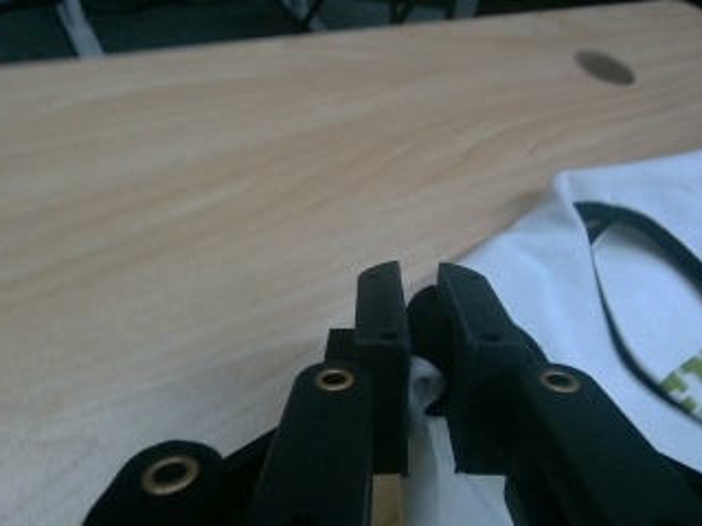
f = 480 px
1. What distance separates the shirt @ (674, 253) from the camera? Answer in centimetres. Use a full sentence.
The depth of the shirt @ (674, 253) is 21.6 cm.
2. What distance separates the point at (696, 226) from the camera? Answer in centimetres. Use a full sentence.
The depth of the point at (696, 226) is 21.7 cm.
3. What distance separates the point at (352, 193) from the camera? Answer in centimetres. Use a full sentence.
The depth of the point at (352, 193) is 22.0 cm.
